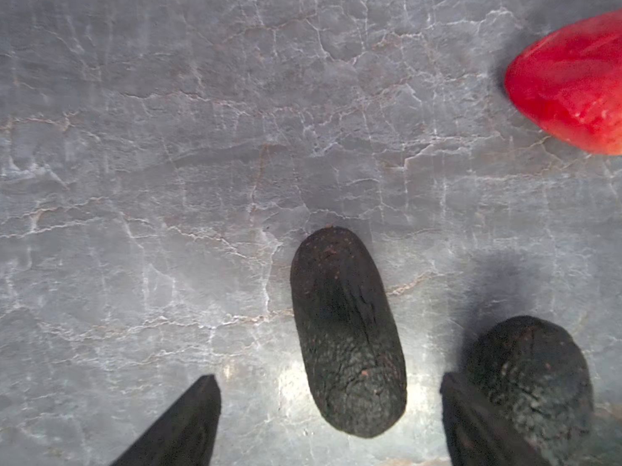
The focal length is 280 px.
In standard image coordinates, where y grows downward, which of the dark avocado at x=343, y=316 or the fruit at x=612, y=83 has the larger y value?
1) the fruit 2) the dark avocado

2

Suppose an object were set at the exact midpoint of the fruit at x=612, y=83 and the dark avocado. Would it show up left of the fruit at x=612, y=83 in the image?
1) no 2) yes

2

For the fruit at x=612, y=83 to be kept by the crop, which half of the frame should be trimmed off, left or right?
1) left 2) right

1

